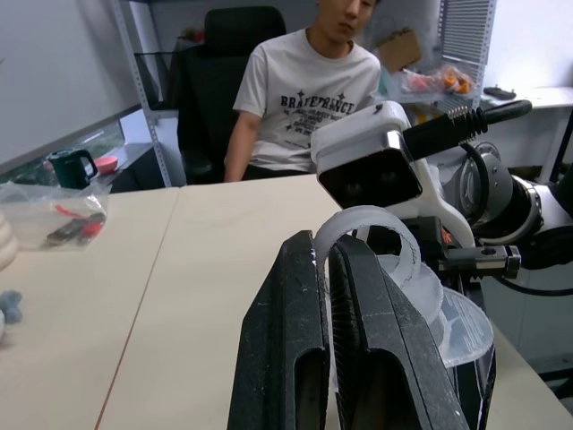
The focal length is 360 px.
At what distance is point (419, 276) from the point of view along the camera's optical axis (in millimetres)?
111

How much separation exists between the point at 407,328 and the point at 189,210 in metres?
0.579

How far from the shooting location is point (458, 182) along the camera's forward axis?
241 mm

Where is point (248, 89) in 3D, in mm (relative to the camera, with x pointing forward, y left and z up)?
(1078, 114, 392)

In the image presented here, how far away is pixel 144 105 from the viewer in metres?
1.493

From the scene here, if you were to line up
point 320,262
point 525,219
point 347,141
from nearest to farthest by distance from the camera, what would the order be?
1. point 320,262
2. point 347,141
3. point 525,219

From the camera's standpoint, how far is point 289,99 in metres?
1.081

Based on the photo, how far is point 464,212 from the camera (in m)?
0.249

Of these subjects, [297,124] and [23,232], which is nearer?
[23,232]

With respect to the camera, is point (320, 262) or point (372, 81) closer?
point (320, 262)

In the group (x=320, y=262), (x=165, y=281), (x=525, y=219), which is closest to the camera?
(x=320, y=262)

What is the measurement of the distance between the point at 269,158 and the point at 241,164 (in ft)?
0.314

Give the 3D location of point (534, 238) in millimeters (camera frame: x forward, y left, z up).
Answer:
(304, -216, -18)

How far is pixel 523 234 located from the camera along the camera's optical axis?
0.296 m

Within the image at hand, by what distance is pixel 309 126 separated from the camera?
1.123 m

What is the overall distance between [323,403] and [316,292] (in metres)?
0.020

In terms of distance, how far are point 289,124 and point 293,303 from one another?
109.8cm

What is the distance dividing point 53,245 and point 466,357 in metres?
0.566

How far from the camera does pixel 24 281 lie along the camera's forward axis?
1.490 feet

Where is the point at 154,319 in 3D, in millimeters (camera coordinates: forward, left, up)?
(388, 144, -111)

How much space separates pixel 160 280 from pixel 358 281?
41.7 centimetres

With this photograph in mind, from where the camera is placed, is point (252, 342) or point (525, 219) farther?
point (525, 219)

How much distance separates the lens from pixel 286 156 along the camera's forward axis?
3.770 feet
